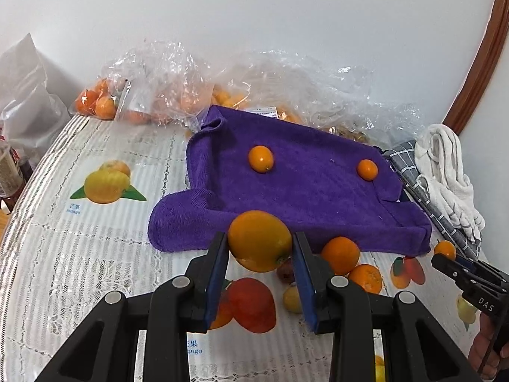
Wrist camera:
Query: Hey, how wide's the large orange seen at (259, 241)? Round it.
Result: 3 centimetres
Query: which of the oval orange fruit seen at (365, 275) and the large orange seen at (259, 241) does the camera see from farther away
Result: the oval orange fruit
